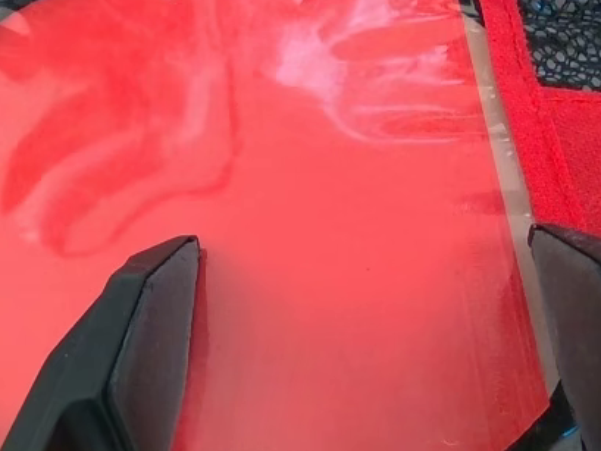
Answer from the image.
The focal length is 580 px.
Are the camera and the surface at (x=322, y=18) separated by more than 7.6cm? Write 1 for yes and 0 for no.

1

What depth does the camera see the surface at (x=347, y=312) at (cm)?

13

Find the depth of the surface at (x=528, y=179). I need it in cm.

14

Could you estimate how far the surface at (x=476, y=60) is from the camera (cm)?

16

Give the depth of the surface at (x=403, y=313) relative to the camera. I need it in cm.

13

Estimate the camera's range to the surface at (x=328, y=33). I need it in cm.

16

